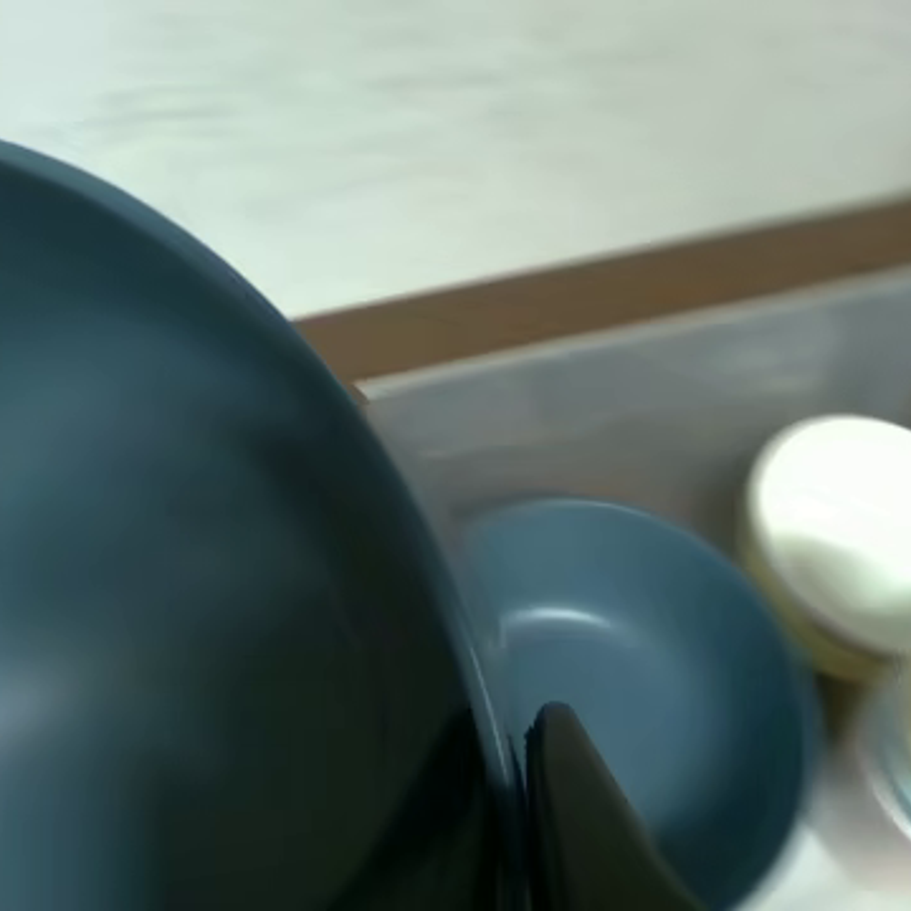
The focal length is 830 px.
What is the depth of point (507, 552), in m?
0.330
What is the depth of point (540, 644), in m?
0.345
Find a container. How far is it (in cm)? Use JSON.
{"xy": [631, 413], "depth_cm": 35.3}
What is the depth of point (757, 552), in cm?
34.9
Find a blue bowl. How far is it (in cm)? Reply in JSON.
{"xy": [626, 623], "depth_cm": 34.7}
